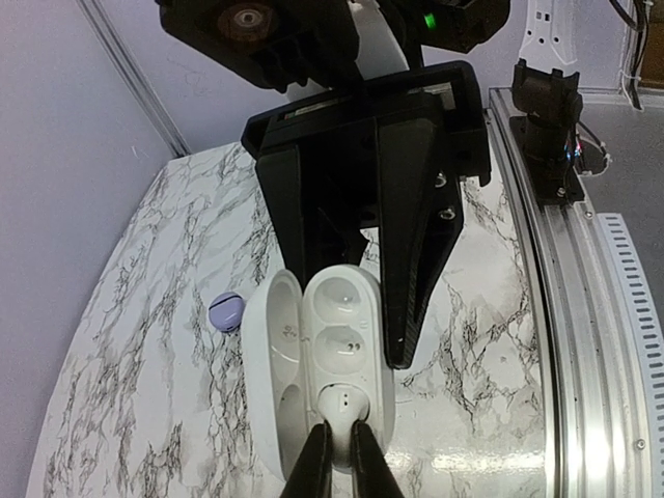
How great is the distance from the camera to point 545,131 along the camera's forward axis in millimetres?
380

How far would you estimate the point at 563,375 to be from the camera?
0.269 meters

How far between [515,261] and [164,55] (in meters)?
0.757

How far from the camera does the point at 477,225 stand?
1.309ft

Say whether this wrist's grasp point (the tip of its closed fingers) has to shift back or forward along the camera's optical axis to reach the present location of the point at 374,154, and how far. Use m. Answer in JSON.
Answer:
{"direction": "forward", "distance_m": 0.034}

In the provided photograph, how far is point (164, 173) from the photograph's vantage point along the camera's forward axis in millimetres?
727

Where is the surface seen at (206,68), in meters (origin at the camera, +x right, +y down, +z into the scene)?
(-0.275, -0.391, 0.627)

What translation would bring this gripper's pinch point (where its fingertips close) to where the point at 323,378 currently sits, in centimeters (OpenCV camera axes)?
(-0.5, -1.7, 0.6)

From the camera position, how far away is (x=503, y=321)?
0.321 meters

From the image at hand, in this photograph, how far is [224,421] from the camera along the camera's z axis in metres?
0.339

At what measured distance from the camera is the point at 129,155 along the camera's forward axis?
0.659 m

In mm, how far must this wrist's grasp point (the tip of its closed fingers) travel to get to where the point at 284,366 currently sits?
28

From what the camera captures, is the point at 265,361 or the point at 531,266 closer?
the point at 265,361

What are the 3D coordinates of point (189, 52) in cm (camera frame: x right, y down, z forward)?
(-30.8, -42.1, 59.7)

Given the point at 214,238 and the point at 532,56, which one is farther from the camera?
the point at 214,238

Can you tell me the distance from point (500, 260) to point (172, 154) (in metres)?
0.779

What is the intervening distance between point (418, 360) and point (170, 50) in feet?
2.416

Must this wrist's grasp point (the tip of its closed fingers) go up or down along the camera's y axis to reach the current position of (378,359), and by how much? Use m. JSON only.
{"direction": "up", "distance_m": 0.024}

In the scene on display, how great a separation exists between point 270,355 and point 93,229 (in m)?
0.676

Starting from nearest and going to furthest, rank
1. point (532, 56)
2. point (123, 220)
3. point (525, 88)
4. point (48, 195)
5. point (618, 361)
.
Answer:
point (618, 361) → point (532, 56) → point (525, 88) → point (48, 195) → point (123, 220)

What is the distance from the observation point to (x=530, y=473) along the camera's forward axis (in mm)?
229

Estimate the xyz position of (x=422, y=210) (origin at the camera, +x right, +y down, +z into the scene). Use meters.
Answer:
(0.026, -0.014, 0.103)

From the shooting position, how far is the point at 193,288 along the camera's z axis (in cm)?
47.3

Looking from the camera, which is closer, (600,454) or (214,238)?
(600,454)

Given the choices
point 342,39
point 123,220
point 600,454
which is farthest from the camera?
point 123,220

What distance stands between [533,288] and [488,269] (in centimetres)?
5.6

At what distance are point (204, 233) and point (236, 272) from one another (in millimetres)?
121
